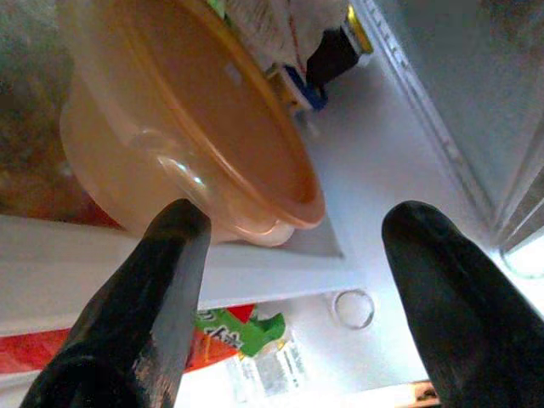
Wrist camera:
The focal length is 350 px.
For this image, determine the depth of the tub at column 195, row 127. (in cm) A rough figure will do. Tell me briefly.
From the lens, the tub at column 195, row 127 is about 11 centimetres away.
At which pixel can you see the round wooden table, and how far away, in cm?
The camera can't see the round wooden table from here.
